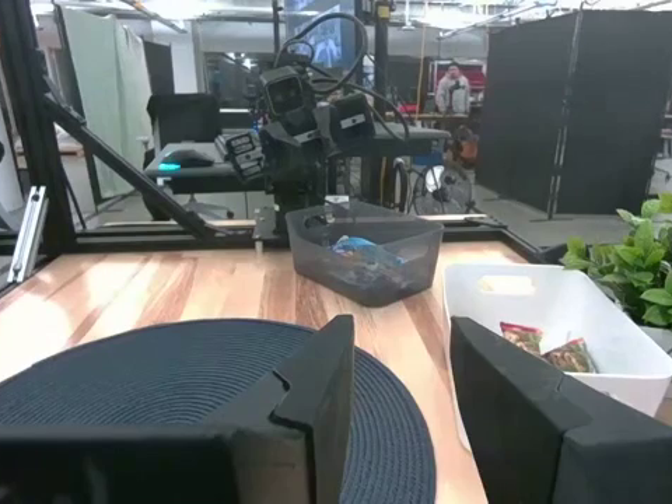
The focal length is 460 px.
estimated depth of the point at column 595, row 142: 356.5 centimeters
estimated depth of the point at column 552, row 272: 44.3 centimeters
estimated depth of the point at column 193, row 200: 111.7 centimeters
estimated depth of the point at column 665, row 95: 341.6 centimeters
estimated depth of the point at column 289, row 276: 63.8 centimeters
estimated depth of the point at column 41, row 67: 64.5 centimeters
